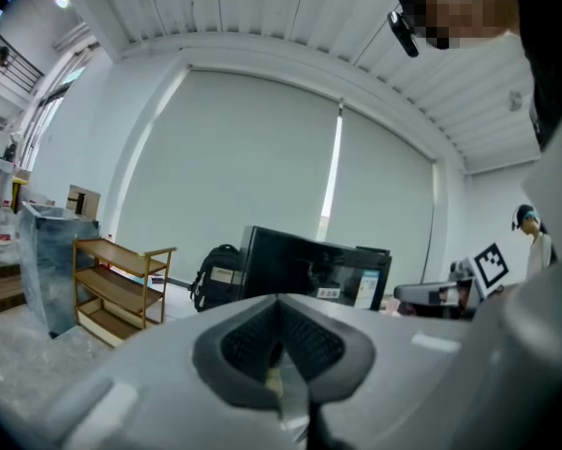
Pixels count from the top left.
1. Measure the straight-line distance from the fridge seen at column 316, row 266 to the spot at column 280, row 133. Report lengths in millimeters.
Roughly 1378 millimetres.
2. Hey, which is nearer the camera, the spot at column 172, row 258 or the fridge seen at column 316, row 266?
Looks like the fridge seen at column 316, row 266.
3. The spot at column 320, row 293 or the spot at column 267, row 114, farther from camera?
The spot at column 267, row 114 is further.
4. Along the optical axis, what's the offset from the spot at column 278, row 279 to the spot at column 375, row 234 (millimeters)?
The spot at column 375, row 234 sits 1166 millimetres further back.
